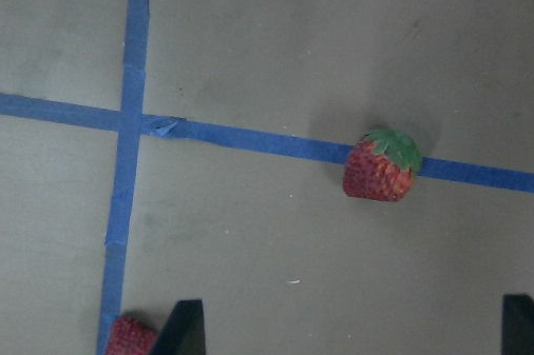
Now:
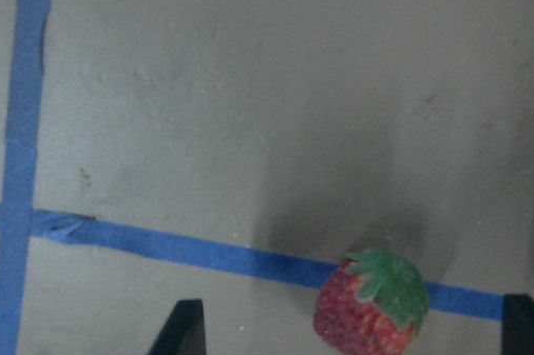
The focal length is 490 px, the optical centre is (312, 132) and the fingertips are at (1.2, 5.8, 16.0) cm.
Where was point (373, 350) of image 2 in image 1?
[385, 187]
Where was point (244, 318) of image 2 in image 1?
[292, 188]
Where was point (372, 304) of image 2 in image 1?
[383, 156]
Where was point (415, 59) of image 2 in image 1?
out of view
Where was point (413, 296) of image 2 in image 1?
[410, 152]
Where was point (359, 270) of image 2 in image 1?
[373, 138]
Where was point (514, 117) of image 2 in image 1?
[475, 34]
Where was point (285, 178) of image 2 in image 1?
[318, 84]
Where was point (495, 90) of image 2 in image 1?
[460, 15]
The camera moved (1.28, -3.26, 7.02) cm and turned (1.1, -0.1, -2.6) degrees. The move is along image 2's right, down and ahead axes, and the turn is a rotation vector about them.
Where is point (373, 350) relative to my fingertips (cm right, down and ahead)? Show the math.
In image 1: (385, 187)
Lens distortion: small
With the camera's turn undone = (385, 187) rotated by (-1.1, 0.1, 2.6) degrees = (383, 200)
Parallax in y = 200 - 350 = -150 px
Pixels from centre = 200 - 132 = 68 px
Depth = (focal length * move down - pixels from centre * move ahead) / parallax = (490 * (-3.26) - 68 * 7.02) / (-150) = (-1597.4 - 477.36) / (-150) = -2074.76 / (-150) = 13.8 cm
Right of the camera = (x - centre x) * depth / focal length = (373 - 312) * 13.8 / 490 = 1.7 cm
Down from the camera = (y - centre y) * depth / focal length = (350 - 132) * 13.8 / 490 = 6.1 cm
Offset = (right, down, depth) - fingertips = (1.7, 6.1, 13.8) - (1.2, 5.8, 16.0) = (0.5, 0.3, -2.2) cm
Between the fingers? yes
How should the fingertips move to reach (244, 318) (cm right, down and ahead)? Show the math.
In image 1: (292, 188)
Lens distortion: small
With the camera's turn undone = (292, 188) rotated by (-1.1, 0.1, 2.6) degrees = (290, 197)
Parallax in y = 197 - 318 = -121 px
Pixels from centre = 197 - 132 = 65 px
Depth = (focal length * move down - pixels from centre * move ahead) / parallax = (490 * (-3.26) - 65 * 7.02) / (-121) = (-1597.4 - 456.3) / (-121) = -2053.7 / (-121) = 17.0 cm
Right of the camera = (x - centre x) * depth / focal length = (244 - 312) * 17.0 / 490 = -2.4 cm
Down from the camera = (y - centre y) * depth / focal length = (318 - 132) * 17.0 / 490 = 6.5 cm
Offset = (right, down, depth) - fingertips = (-2.4, 6.5, 17.0) - (1.2, 5.8, 16.0) = (-3.6, 0.7, 1.0) cm
Between the fingers? maybe
